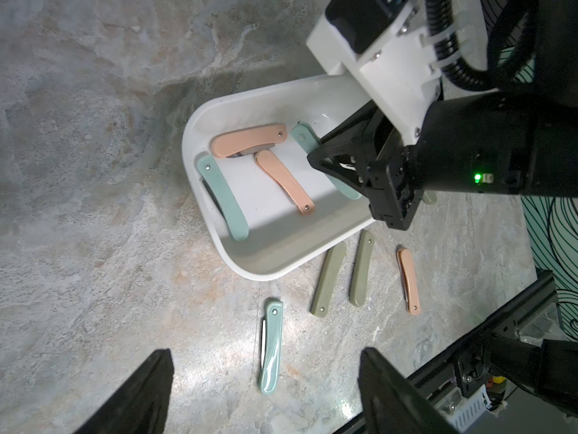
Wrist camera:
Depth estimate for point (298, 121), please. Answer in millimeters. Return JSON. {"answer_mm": 327}
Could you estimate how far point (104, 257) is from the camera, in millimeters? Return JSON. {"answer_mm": 211}
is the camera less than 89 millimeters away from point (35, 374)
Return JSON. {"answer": false}
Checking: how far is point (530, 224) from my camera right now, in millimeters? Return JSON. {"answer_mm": 646}
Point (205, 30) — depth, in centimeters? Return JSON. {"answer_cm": 27.9}
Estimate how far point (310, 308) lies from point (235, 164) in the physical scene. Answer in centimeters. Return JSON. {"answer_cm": 19.4}
